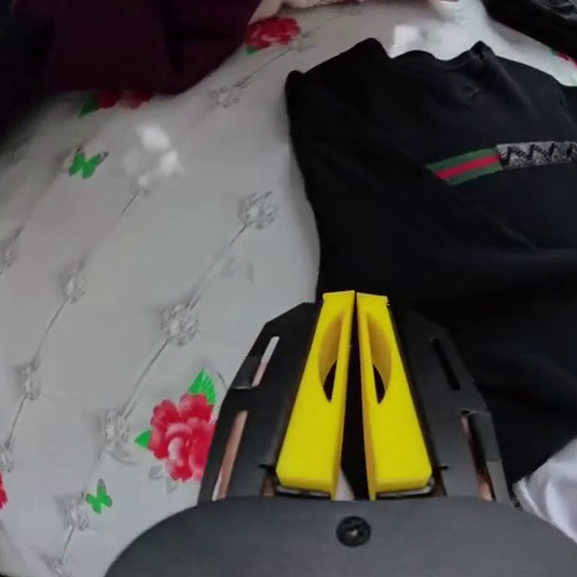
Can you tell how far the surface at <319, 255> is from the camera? 294mm
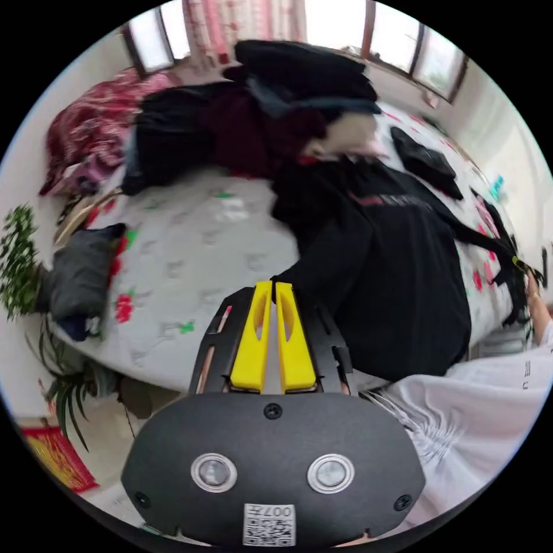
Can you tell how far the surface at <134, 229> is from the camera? 419mm
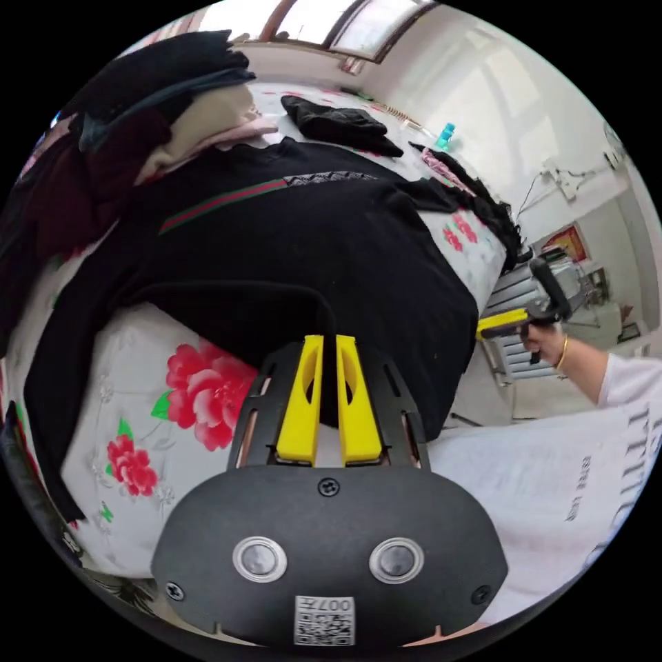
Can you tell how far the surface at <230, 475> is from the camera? 46mm
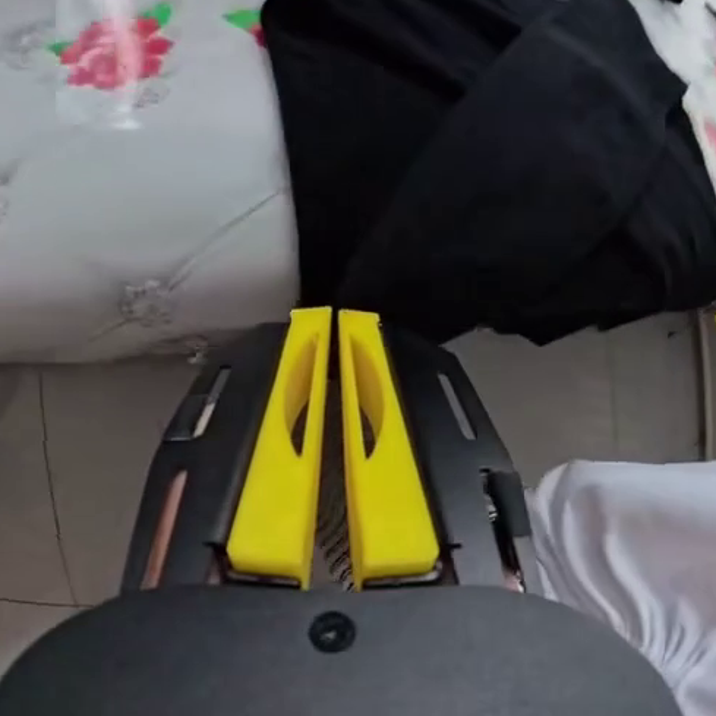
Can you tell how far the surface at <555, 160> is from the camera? 307mm
